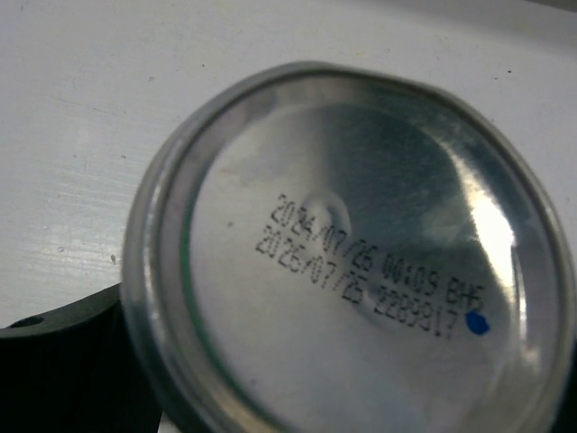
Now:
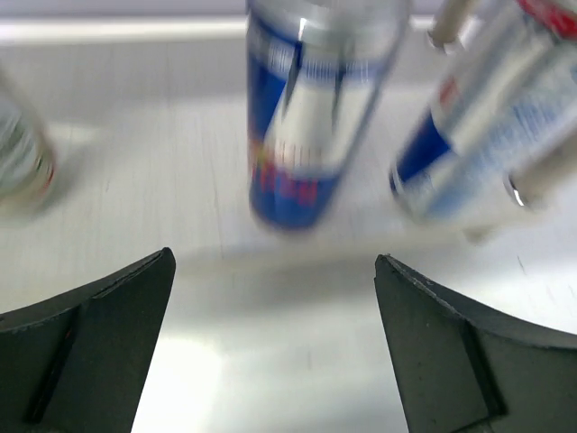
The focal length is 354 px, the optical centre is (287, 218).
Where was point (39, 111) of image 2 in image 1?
out of view
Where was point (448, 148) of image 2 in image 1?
out of view
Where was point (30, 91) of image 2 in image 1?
out of view
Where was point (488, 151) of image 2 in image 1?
out of view
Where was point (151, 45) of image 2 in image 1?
out of view
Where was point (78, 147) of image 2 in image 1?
out of view
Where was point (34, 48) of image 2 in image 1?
out of view
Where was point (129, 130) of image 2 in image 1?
out of view
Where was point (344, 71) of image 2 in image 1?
moved
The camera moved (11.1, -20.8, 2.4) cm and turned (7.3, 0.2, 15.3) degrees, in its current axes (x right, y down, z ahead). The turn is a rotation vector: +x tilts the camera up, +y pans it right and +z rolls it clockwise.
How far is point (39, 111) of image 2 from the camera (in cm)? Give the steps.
Match in image 1: out of view, so can't triangulate
Depth ≈ 23.6 cm
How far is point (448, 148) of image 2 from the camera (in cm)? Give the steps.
Match in image 1: out of view, so can't triangulate
Depth ≈ 16.8 cm
